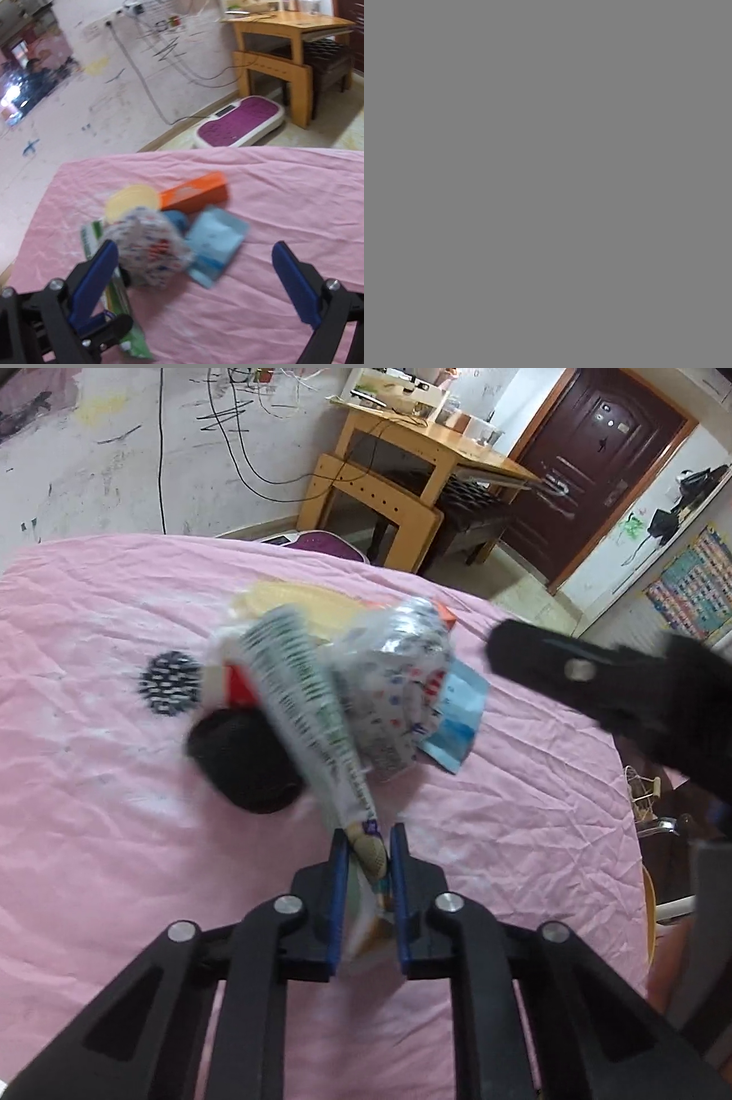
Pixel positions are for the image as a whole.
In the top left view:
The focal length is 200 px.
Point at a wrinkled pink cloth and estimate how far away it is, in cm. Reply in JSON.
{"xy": [305, 197], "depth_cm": 19.0}
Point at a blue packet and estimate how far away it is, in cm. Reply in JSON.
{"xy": [214, 242], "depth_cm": 18.2}
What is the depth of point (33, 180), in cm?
101.9
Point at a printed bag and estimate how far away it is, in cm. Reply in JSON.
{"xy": [152, 246], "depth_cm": 15.5}
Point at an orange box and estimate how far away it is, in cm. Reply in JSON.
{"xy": [194, 192], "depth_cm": 20.6}
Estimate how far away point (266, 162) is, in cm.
22.9
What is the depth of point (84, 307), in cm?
6.2
